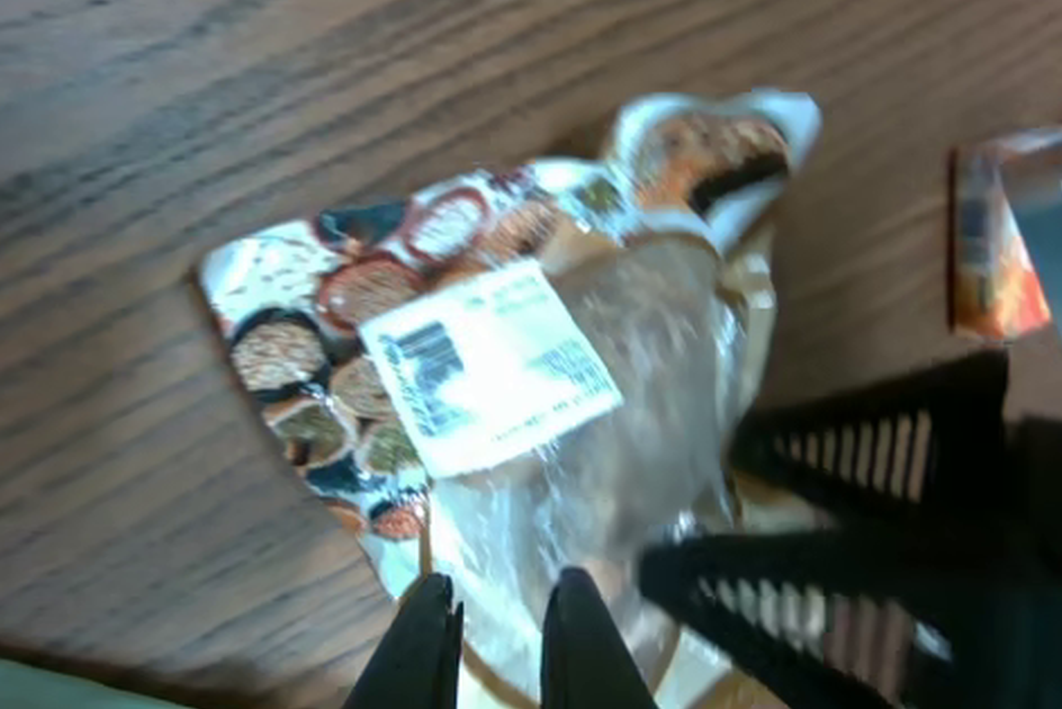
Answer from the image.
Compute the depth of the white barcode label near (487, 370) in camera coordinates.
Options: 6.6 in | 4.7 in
6.6 in
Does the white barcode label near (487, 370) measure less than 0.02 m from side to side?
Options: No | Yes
No
